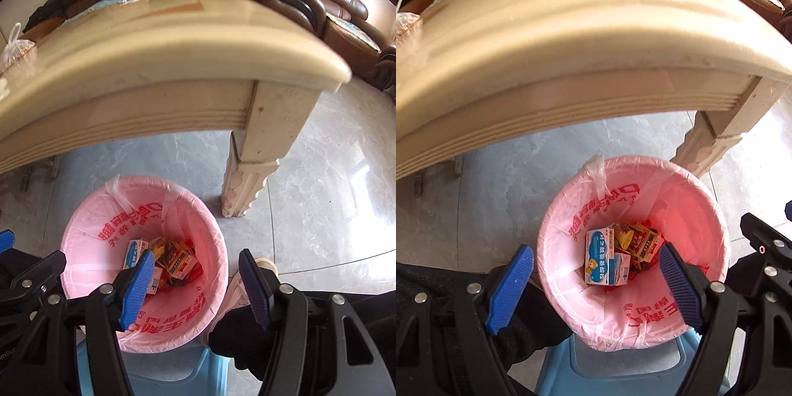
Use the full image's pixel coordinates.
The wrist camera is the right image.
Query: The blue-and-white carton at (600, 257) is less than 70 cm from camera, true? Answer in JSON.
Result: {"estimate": true}
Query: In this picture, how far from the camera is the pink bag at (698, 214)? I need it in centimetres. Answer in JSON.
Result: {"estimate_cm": 27.9}
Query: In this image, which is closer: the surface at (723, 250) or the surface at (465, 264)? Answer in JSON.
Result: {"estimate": "surface at (723, 250)"}
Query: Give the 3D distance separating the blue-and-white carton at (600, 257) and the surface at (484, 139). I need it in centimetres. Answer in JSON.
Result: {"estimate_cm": 28.9}
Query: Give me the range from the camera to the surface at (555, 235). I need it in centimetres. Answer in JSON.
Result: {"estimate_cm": 27.2}
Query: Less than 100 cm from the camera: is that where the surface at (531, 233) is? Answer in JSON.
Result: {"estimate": true}
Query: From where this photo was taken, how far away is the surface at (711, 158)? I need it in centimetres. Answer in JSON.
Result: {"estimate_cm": 33.5}
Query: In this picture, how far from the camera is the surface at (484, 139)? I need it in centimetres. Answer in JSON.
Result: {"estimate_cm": 18.3}
